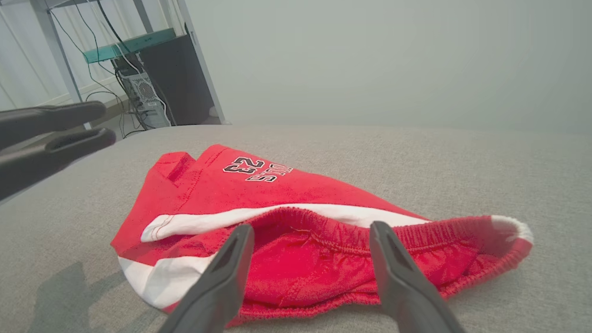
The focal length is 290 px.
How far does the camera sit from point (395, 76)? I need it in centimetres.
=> about 64.5 cm
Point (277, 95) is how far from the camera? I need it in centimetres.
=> about 81.4 cm
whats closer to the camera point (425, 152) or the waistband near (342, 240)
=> the waistband near (342, 240)
